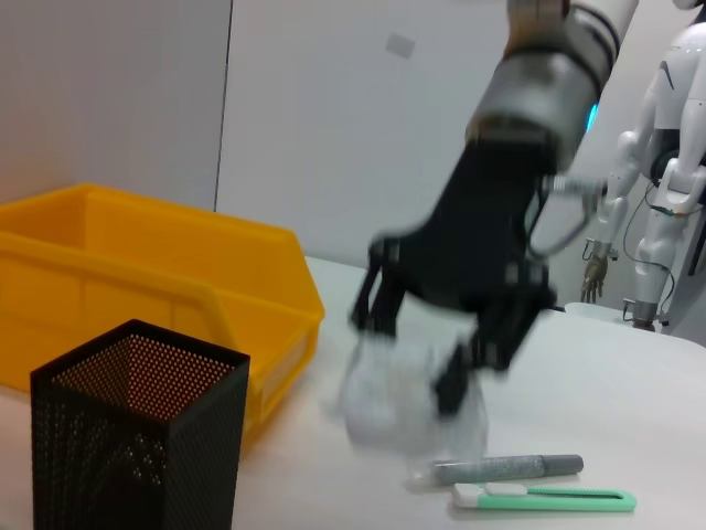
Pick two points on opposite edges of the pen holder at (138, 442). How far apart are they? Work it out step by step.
Actual size ≈ 9.7 cm
Opposite edges: (31, 425), (243, 425)
Size in pixels = 243 - 31 = 212 px
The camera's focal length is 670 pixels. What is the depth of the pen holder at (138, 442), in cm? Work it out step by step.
Depth = focal length * actual size / size in pixels = 670 * 9.7 / 212 = 30.7 cm
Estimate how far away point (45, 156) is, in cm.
50.8
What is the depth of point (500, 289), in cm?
32.9
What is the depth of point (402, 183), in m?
0.80
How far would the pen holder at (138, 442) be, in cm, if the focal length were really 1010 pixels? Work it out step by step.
Depth = focal length * actual size / size in pixels = 1010 * 9.7 / 212 = 46.2 cm
